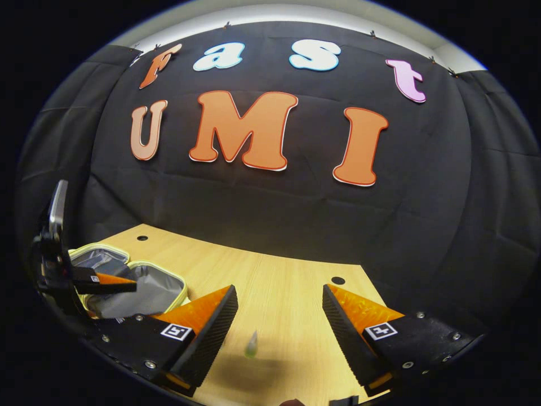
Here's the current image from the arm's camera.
Find the depth of the point at <269, 305>.
=> 423 millimetres
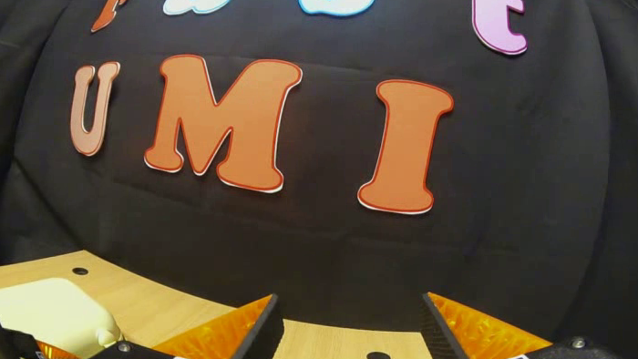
Find the depth of the point at <128, 185>.
=> 645 millimetres
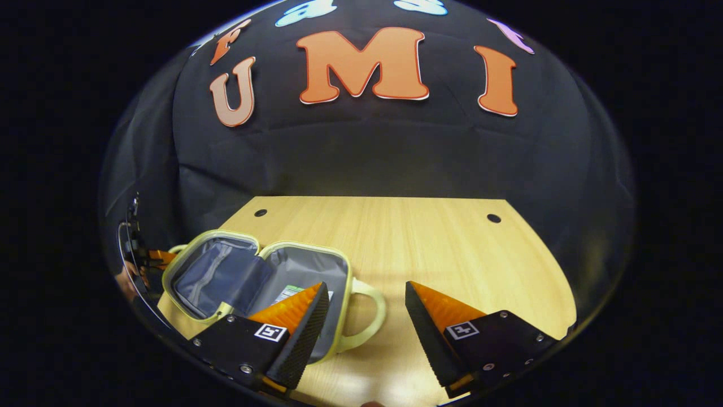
Find the depth of the point at <382, 316>.
=> 273 millimetres
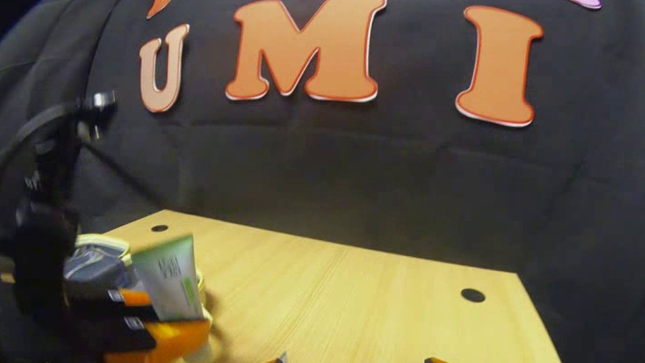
Find the depth of the point at <204, 45>.
=> 651 millimetres
